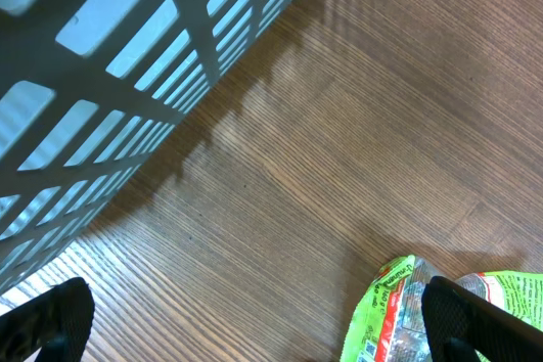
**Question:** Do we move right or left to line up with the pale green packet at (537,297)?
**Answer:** right

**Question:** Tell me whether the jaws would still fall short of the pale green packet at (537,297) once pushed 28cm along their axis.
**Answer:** No

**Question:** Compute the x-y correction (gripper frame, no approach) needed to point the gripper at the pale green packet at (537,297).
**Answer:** Right: 22.5cm / down: 13.1cm

